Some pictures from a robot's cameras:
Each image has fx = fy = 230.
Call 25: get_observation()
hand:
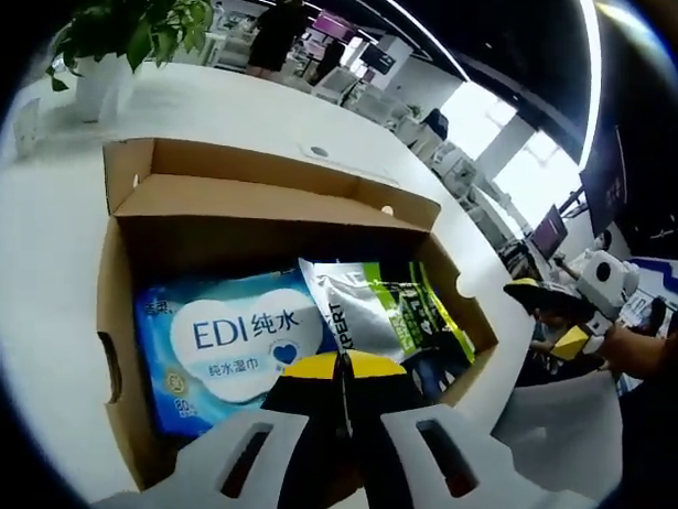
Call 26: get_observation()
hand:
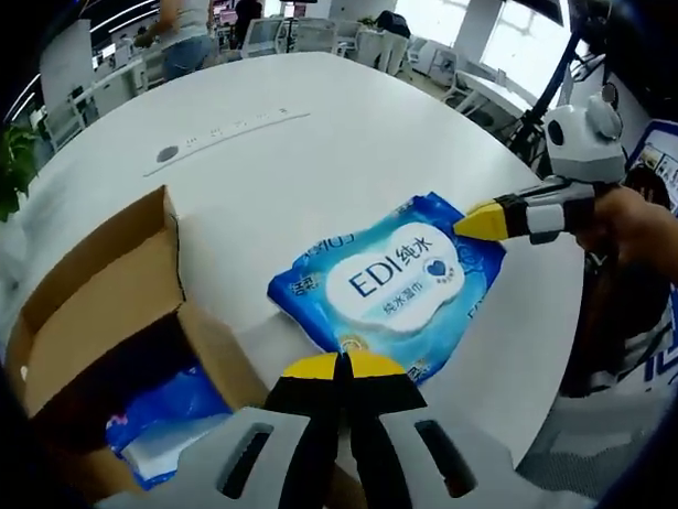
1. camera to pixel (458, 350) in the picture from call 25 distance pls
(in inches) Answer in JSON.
{"answer_in": 6.5}
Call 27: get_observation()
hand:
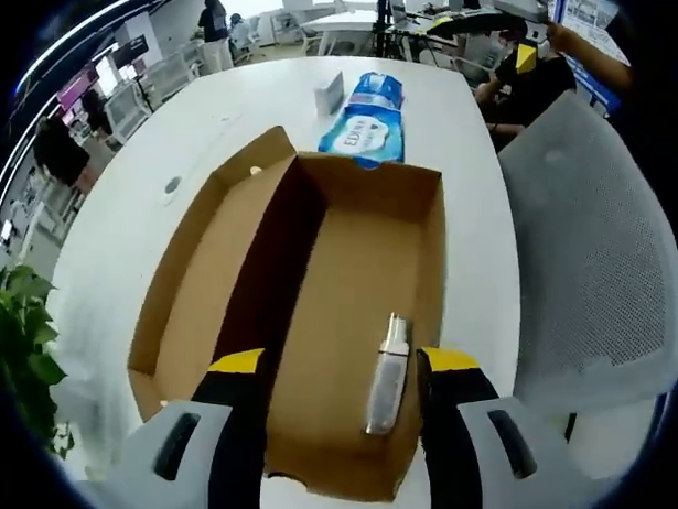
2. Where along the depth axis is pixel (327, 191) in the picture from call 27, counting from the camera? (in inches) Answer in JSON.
{"answer_in": 10.5}
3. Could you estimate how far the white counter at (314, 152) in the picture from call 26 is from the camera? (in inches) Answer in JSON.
{"answer_in": 11.4}
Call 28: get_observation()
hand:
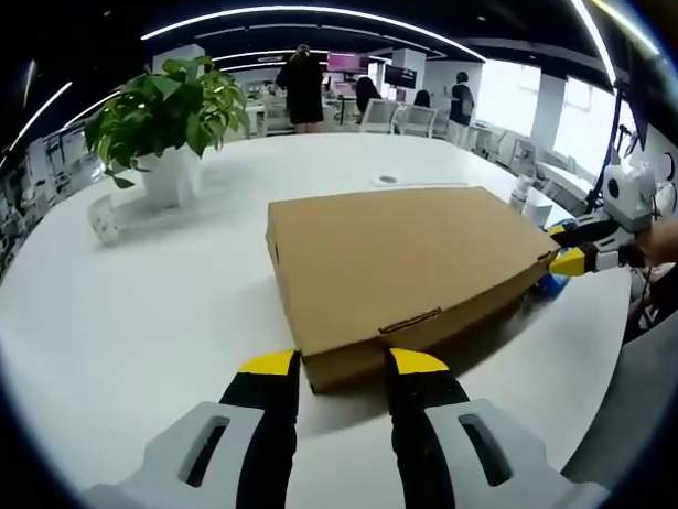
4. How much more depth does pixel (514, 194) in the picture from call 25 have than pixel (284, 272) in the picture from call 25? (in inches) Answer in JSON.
{"answer_in": 138.7}
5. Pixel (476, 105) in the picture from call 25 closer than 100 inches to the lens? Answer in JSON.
{"answer": false}
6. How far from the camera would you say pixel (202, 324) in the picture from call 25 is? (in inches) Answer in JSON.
{"answer_in": 5.1}
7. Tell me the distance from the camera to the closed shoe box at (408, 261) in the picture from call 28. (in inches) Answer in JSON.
{"answer_in": 6.0}
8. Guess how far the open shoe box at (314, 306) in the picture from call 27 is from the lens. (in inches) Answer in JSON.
{"answer_in": 9.6}
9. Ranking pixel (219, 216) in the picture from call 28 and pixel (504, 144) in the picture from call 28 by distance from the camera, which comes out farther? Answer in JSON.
{"answer": "pixel (504, 144) in the picture from call 28"}
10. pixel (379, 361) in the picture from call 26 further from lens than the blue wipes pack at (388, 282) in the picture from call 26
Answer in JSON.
{"answer": false}
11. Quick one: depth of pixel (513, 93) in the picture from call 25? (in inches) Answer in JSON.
{"answer_in": 124.7}
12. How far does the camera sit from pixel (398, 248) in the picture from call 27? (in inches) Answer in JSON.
{"answer_in": 10.4}
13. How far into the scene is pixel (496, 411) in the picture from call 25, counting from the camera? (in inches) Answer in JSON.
{"answer_in": 9.6}
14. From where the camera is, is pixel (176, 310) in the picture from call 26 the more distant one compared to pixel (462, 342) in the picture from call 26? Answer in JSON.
{"answer": false}
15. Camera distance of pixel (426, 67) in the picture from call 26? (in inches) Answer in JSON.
{"answer_in": 127.4}
